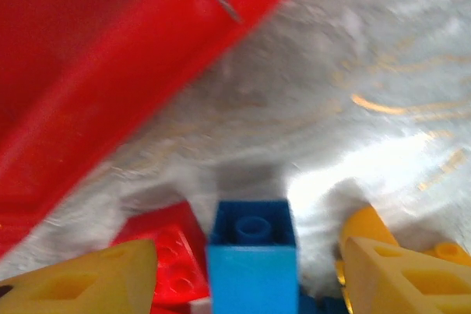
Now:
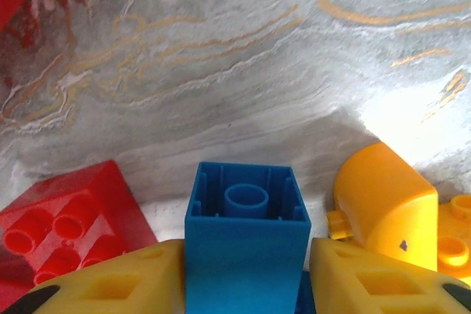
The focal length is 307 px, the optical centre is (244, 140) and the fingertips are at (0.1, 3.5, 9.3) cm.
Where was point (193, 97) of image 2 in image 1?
[252, 159]
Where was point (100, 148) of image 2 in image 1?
[180, 191]
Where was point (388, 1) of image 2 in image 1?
[404, 98]
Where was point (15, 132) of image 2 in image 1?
[119, 176]
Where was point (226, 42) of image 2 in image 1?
[282, 121]
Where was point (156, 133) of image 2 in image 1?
[222, 183]
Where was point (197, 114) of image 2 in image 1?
[253, 171]
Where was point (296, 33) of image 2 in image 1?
[334, 117]
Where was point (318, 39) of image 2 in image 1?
[351, 121]
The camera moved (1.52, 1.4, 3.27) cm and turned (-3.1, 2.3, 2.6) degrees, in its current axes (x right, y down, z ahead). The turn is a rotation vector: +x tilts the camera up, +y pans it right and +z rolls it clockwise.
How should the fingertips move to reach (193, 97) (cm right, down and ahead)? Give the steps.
Match in image 1: (252, 159)
Lens distortion: small
Without the rotation = (252, 159) rotated by (3.1, -2.3, -2.6) degrees = (240, 142)
Shift in x = 240 - 193 = 47 px
Pixels from centre = 240 - 244 = -4 px
Depth = (focal length · move right - pixels from centre · move ahead) / shift = (307 · 1.52 - (-4) · 3.27) / 47 = (466.64 - (-13.08)) / 47 = 479.72 / 47 = 10.2 cm
Right of the camera = (x - centre x) · depth / focal length = (193 - 244) · 10.2 / 307 = -1.7 cm
Down from the camera = (y - centre y) · depth / focal length = (97 - 140) · 10.2 / 307 = -1.4 cm
Offset = (right, down, depth) - fingertips = (-1.7, -1.4, 10.2) - (0.1, 3.5, 9.3) = (-1.8, -4.9, 0.9) cm
Is that point where the fingertips would close? no
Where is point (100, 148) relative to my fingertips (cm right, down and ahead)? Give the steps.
Match in image 1: (180, 191)
Lens distortion: small
Without the rotation = (180, 191) rotated by (3.1, -2.3, -2.6) degrees = (170, 178)
Shift in x = 170 - 100 = 70 px
Pixels from centre = 170 - 244 = -74 px
Depth = (focal length · move right - pixels from centre · move ahead) / shift = (307 · 1.52 - (-74) · 3.27) / 70 = (466.64 - (-241.98)) / 70 = 708.62 / 70 = 10.1 cm
Right of the camera = (x - centre x) · depth / focal length = (100 - 244) · 10.1 / 307 = -4.7 cm
Down from the camera = (y - centre y) · depth / focal length = (148 - 140) · 10.1 / 307 = 0.3 cm
Offset = (right, down, depth) - fingertips = (-4.7, 0.3, 10.1) - (0.1, 3.5, 9.3) = (-4.8, -3.2, 0.8) cm
Is that point where the fingertips would close? no
